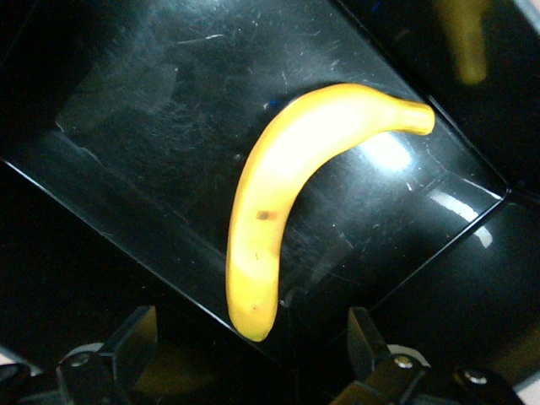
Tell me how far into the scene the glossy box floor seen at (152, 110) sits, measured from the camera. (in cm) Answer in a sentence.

It's 20.8 cm away.

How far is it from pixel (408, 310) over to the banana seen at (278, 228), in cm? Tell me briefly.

Close to 11.4 cm.

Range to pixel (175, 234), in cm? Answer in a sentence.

It's about 23.5 cm away.

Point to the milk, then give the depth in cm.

I can't find the milk in this picture.

